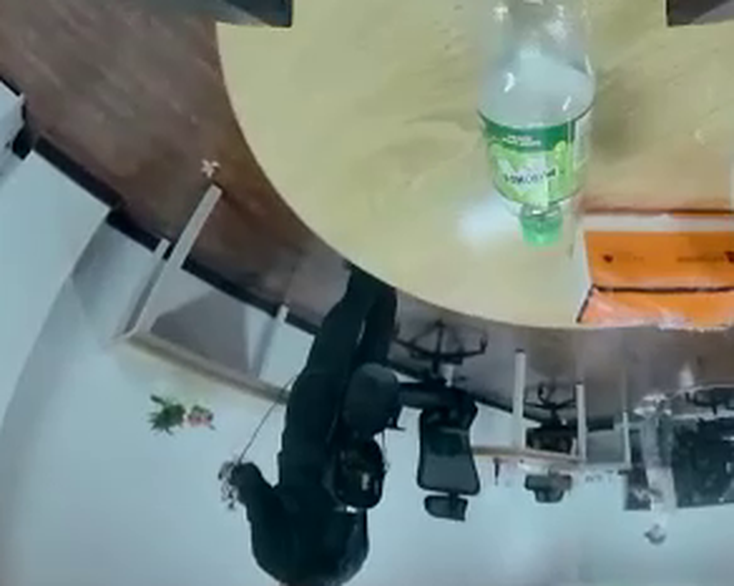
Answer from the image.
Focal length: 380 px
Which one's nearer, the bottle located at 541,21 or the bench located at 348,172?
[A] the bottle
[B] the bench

A

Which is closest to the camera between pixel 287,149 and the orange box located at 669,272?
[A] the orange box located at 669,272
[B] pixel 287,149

A

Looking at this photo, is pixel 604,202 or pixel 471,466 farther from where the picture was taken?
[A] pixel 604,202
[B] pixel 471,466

B

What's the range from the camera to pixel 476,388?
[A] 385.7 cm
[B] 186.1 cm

A

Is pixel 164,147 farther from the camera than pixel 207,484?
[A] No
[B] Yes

A

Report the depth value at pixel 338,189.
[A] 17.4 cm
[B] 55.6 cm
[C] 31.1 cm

C

